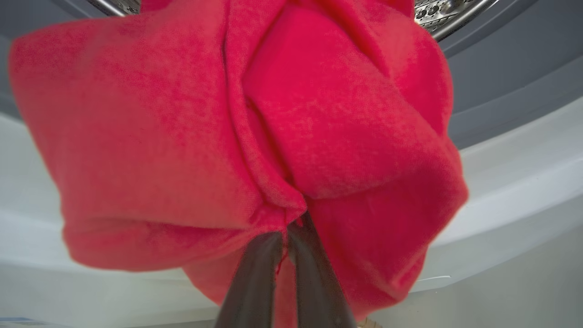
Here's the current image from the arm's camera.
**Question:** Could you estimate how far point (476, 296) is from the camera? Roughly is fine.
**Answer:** 33cm.

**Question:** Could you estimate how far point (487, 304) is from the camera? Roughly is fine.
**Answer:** 32cm.

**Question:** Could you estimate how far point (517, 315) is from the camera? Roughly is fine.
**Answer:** 31cm.

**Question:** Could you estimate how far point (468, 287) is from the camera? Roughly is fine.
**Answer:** 34cm.

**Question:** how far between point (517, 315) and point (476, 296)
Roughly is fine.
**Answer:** 6cm.

